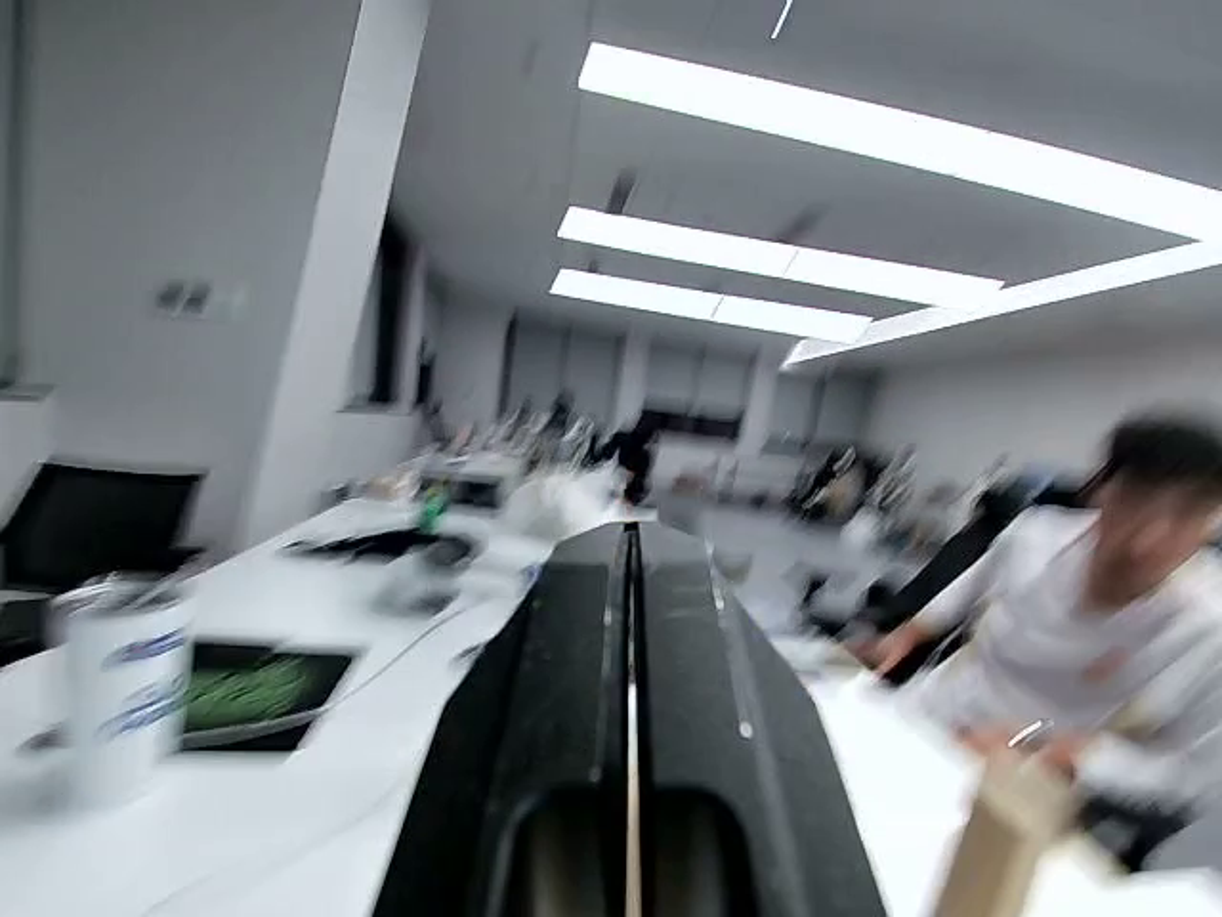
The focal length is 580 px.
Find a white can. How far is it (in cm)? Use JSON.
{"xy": [125, 640], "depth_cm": 45.5}
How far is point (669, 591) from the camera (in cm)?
7.2
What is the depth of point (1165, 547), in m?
0.85
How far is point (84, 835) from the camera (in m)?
0.44
